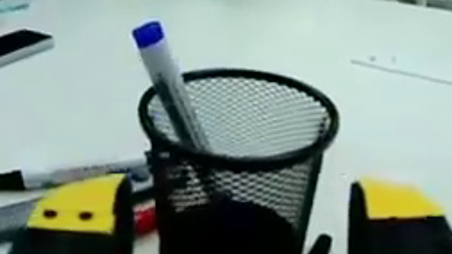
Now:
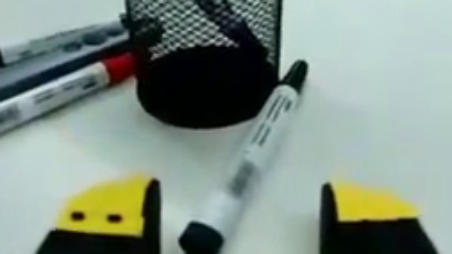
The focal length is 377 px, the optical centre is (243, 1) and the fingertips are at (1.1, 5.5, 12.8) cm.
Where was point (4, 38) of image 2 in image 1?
[26, 155]
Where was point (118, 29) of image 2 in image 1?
[144, 173]
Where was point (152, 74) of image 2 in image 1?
[175, 232]
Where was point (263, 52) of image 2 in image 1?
[287, 224]
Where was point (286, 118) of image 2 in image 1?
out of view
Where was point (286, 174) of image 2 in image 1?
out of view
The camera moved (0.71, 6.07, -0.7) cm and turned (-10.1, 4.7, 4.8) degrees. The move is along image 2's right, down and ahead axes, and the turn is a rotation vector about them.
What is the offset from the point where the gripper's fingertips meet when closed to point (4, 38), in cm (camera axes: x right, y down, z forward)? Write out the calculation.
Match in image 1: (26, 155)
Lens distortion: too large to triangulate
Estimated depth: about 25.9 cm
Right of the camera: about -19.3 cm
Down from the camera: about 3.0 cm
Offset = (right, down, depth) - fingertips = (-19.3, 3.0, 25.9) - (1.1, 5.5, 12.8) = (-20.4, -2.5, 13.1) cm
Between the fingers? no
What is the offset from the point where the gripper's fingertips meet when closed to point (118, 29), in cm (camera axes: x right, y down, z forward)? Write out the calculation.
Match in image 1: (144, 173)
Lens distortion: too large to triangulate
Estimated depth: about 24.7 cm
Right of the camera: about -8.5 cm
Down from the camera: about 1.9 cm
Offset = (right, down, depth) - fingertips = (-8.5, 1.9, 24.7) - (1.1, 5.5, 12.8) = (-9.6, -3.6, 11.9) cm
Between the fingers? no
